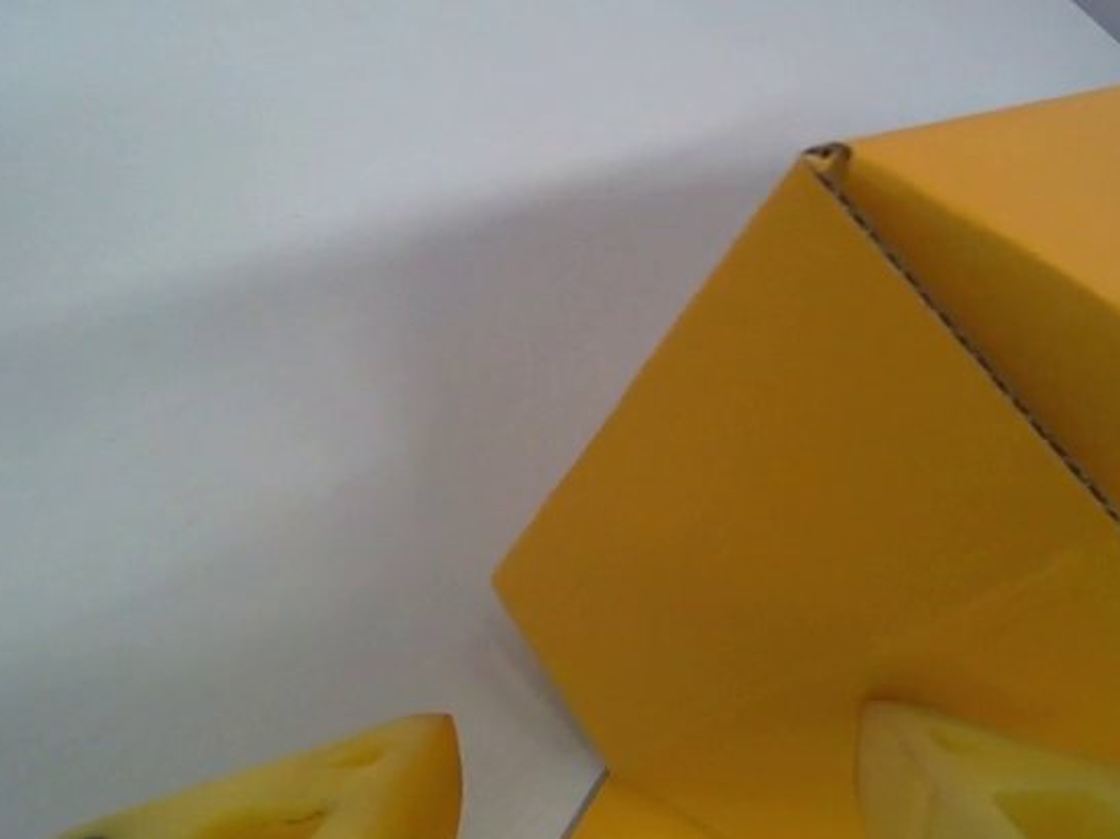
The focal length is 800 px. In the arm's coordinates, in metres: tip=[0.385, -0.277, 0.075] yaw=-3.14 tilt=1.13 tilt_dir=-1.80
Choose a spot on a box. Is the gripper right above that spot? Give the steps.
Box: pixel (801, 581)
Going straight down, the gripper lands at: (497, 834)
Gap right in the picture ≈ 0.011 m
Gap up in the picture ≈ 0.017 m
Picture right, in the arm's axes = (cos(yaw), sin(yaw)) = (cos(-3.14), sin(-3.14)) = (-1.000, -0.002)
Picture up, in the arm's axes = (-sin(yaw), cos(yaw)) = (0.002, -1.000)
Move = gap right × picture right + gap up × picture up = 0.011 × (-1.000, -0.002) + 0.017 × (0.002, -1.000) = (-0.011, -0.017) m
Goal = tip + move = (0.385, -0.277) + (-0.011, -0.017) = (0.374, -0.294) m
Length of the move = √((-0.011)² + (-0.017)²) = 0.02025 m
Lined up (within 0.02 m)? 0.02025 ≥ 0.02, so no
